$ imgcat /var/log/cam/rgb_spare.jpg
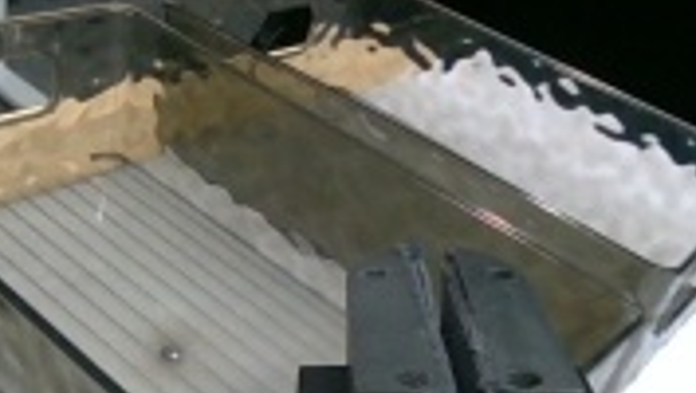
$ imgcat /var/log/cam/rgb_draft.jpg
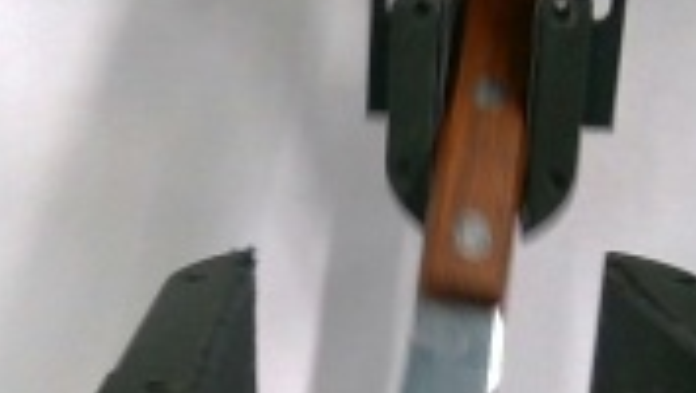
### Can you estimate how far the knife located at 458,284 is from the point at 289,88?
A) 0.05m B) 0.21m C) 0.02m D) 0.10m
D

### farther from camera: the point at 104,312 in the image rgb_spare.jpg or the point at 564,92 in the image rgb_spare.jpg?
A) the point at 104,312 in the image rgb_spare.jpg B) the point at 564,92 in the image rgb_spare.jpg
B

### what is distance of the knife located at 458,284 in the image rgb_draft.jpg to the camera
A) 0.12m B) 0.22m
A

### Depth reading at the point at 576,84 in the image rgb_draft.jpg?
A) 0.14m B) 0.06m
A

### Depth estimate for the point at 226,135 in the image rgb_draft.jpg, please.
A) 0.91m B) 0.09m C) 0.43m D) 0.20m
D

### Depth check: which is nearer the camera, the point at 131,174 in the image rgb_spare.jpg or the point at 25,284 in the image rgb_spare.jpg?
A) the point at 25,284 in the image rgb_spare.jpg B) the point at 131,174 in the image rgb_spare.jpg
A

